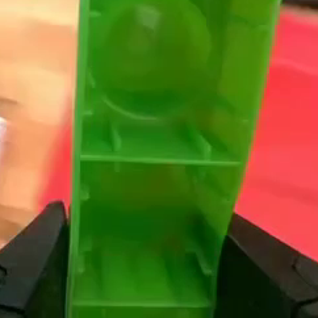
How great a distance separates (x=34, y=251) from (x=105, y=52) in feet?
0.132

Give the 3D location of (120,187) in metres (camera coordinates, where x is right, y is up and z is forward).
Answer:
(-0.008, -0.006, 0.089)

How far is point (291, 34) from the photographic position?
353 mm

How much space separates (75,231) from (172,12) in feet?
0.152

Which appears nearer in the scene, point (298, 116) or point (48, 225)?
point (48, 225)

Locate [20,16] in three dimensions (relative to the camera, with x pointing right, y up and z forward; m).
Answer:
(-0.123, 0.126, 0.363)

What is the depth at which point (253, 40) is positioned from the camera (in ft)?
0.255

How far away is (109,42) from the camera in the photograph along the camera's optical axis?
0.082 meters

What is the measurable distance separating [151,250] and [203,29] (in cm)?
4.9

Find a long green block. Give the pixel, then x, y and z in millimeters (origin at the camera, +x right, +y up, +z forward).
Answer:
[175, 117], at (3, 9, 90)

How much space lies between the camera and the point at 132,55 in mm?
84

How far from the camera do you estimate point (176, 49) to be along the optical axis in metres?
0.084

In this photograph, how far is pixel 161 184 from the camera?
90 mm

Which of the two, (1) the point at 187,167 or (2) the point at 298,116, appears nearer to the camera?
(1) the point at 187,167

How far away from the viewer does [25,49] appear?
36.2 centimetres

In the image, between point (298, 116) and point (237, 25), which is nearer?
point (237, 25)

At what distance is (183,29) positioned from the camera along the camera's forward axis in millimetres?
83

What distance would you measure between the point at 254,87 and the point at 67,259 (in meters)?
0.050
